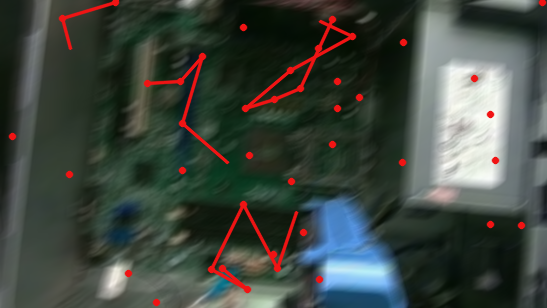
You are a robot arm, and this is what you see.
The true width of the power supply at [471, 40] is 8 cm.
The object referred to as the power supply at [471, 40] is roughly 12 cm long.
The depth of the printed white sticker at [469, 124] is 29 cm.
